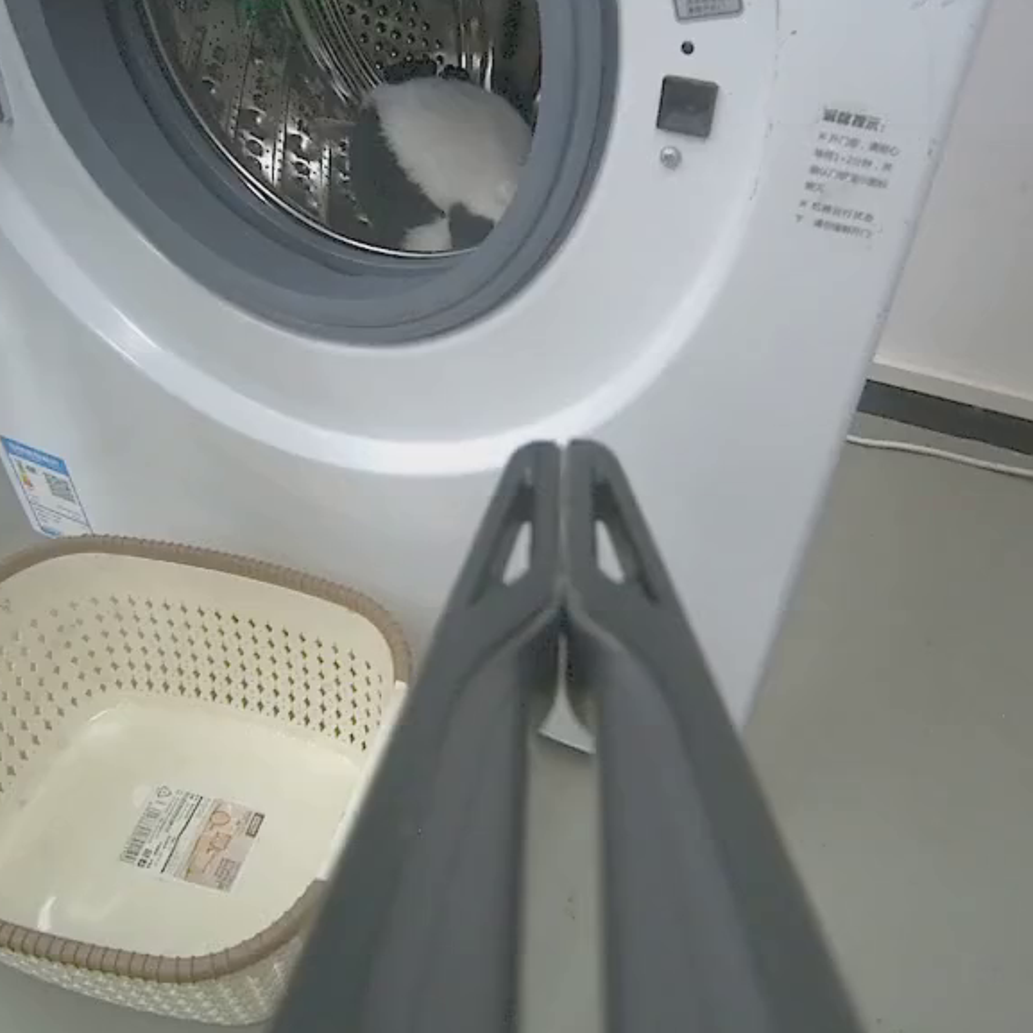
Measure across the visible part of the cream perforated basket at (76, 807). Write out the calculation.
Physical size ≈ 25.1 cm
Edges: (12, 965), (183, 547)
Size in the image = √((183 - 12)² + (965 - 547)²) = 452 px
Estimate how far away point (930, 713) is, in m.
0.687
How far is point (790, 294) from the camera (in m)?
0.358
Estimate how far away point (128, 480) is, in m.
0.640
